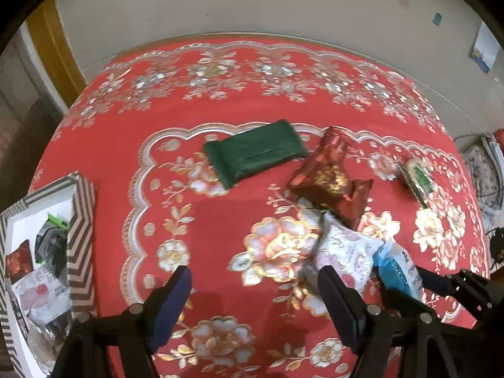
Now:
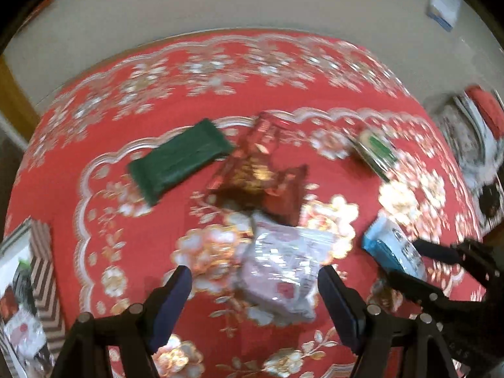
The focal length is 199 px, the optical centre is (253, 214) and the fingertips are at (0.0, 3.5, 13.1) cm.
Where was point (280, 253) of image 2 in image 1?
[346, 250]
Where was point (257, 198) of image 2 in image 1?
[333, 200]
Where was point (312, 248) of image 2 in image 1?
[368, 250]
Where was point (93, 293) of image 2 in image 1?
[143, 264]
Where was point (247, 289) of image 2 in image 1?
[314, 279]
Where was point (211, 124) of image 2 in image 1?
[289, 126]
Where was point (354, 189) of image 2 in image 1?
[398, 208]
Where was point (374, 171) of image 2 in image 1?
[415, 196]
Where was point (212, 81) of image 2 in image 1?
[284, 86]
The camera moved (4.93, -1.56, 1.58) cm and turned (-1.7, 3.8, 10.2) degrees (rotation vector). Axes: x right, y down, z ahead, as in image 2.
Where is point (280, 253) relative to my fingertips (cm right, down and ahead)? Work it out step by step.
In image 1: (346, 250)
Lens distortion: too large to triangulate
Depth by eye ≈ 13.6 cm
Right of the camera = (x − centre x) × depth / focal length = (280 − 253) × 13.6 / 199 = 1.8 cm
Down from the camera = (y − centre y) × depth / focal length = (253 − 214) × 13.6 / 199 = 2.7 cm
Offset = (right, down, depth) − fingertips = (1.8, 2.7, 13.6) − (0.0, 3.5, 13.1) = (1.8, -0.8, 0.5) cm
Between the fingers? maybe
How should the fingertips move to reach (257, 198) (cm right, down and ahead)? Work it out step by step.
In image 1: (333, 200)
Lens distortion: too large to triangulate
Depth by eye ≈ 14.2 cm
Right of the camera = (x − centre x) × depth / focal length = (257 − 253) × 14.2 / 199 = 0.3 cm
Down from the camera = (y − centre y) × depth / focal length = (198 − 214) × 14.2 / 199 = -1.1 cm
Offset = (right, down, depth) − fingertips = (0.3, -1.1, 14.2) − (0.0, 3.5, 13.1) = (0.3, -4.6, 1.1) cm
Between the fingers? no
